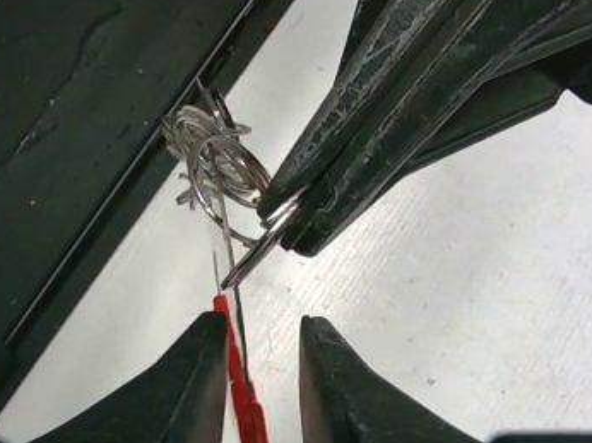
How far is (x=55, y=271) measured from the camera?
425 millimetres

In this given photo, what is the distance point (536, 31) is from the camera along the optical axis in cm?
9.9

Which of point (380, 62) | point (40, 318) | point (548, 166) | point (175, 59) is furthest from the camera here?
point (548, 166)

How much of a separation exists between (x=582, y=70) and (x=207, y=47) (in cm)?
34.7

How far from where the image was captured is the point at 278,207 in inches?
4.24

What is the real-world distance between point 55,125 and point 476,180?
0.945 feet

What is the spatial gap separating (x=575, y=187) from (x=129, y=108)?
0.318m

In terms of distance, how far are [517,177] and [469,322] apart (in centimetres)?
11.0

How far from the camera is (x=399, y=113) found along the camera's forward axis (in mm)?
101

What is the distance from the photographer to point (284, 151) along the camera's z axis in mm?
460

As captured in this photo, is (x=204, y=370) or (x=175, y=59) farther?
(x=175, y=59)

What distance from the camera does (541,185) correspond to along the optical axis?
19.15 inches

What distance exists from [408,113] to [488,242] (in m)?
0.392

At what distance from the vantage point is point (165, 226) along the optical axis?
1.441 ft

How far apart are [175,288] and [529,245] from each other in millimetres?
248

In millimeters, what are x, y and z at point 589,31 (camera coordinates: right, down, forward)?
(54, -35, 125)

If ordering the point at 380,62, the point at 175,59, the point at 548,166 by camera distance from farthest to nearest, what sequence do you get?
the point at 548,166 → the point at 175,59 → the point at 380,62

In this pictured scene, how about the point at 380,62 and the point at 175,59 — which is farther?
the point at 175,59

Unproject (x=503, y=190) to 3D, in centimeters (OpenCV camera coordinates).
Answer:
(14.7, -2.1, 48.1)

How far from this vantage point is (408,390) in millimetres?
451

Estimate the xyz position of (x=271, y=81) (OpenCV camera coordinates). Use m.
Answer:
(-0.017, -0.095, 0.464)

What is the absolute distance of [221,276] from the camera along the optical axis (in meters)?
0.439

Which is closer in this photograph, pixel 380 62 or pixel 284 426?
pixel 380 62
